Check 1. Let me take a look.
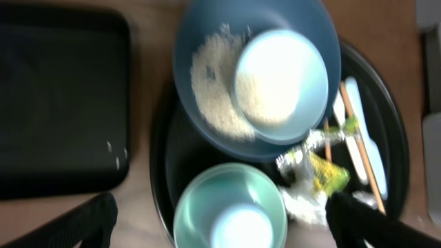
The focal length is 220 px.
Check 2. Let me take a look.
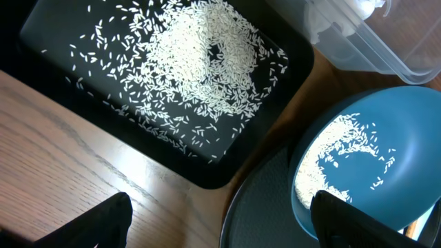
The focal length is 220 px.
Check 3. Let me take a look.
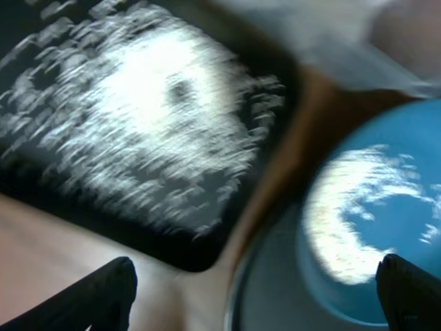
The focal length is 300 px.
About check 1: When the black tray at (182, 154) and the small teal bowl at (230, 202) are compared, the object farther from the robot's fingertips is the black tray.
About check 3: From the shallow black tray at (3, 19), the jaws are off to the right as seen in the photo.
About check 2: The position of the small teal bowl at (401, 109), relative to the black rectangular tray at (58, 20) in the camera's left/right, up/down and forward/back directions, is 380mm to the right, 89mm down and 30mm forward.
